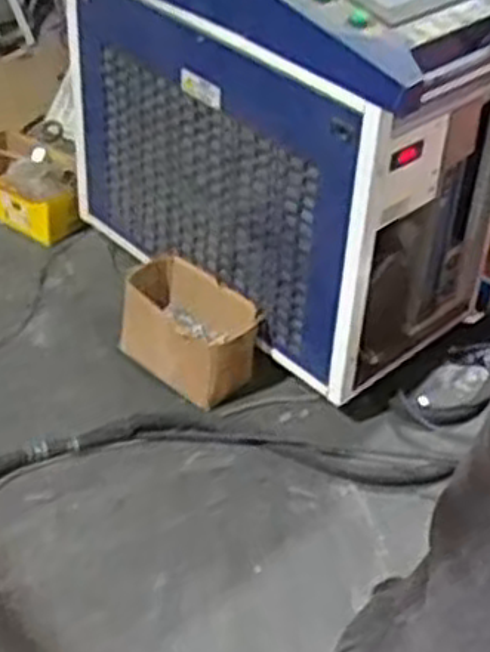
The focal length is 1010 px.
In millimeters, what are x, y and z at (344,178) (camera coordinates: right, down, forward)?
(148, -221, 1493)

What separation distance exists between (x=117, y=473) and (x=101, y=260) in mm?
564

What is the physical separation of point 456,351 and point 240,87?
2.170ft

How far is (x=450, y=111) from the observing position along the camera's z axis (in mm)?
1540

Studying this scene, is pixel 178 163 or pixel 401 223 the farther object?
pixel 178 163

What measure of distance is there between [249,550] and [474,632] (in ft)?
3.90

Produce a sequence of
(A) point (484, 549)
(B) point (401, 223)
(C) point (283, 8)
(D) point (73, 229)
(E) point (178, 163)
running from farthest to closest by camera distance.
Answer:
(D) point (73, 229)
(E) point (178, 163)
(B) point (401, 223)
(C) point (283, 8)
(A) point (484, 549)

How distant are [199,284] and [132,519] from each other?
448 mm

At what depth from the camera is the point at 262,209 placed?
1.68m

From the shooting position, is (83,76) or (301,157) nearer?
(301,157)

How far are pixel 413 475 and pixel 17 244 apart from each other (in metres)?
0.97

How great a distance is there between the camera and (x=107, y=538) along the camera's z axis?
157.7cm

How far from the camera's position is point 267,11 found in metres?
1.47

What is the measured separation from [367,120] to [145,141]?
560mm

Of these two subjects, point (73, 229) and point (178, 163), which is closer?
point (178, 163)

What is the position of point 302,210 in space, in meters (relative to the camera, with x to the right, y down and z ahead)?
(0.091, -0.182, 1.587)

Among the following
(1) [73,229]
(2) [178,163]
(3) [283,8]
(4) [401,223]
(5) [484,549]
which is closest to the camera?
(5) [484,549]

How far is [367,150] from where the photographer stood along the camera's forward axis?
1436 mm

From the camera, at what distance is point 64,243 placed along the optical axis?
2.11m

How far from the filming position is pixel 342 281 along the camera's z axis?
5.177 feet

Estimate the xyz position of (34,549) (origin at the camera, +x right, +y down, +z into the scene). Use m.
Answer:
(-0.312, 0.331, 1.563)

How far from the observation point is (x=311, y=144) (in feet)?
4.93

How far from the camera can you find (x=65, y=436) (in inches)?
67.01
